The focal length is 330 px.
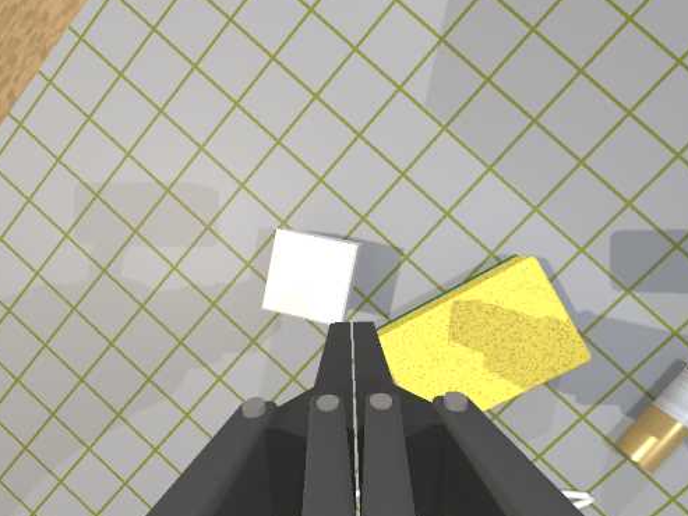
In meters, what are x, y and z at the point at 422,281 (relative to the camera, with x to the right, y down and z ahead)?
(0.054, 0.016, 0.225)

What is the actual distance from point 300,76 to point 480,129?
0.412 feet

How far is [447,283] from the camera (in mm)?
223

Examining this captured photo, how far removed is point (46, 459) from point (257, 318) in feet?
0.703

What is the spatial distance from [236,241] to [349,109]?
4.77 inches

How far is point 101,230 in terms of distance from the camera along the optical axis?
0.815ft

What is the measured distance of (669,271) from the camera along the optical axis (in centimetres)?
20.7

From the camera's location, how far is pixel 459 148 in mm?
216

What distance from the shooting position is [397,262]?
226 millimetres

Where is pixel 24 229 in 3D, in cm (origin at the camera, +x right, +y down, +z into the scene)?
(-24.5, -2.2, 25.6)

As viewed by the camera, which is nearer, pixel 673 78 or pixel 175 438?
pixel 673 78

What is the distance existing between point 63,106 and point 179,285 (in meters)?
0.157

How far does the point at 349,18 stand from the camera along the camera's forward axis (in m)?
0.218

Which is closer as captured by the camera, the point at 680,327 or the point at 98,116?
the point at 680,327

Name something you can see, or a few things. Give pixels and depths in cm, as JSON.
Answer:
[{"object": "cube", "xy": [311, 276], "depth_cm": 18.5}, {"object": "sponge", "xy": [484, 338], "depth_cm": 19.7}, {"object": "battery", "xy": [667, 420], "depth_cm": 19.7}]

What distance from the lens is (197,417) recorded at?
0.251 metres

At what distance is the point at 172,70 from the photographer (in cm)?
23.4
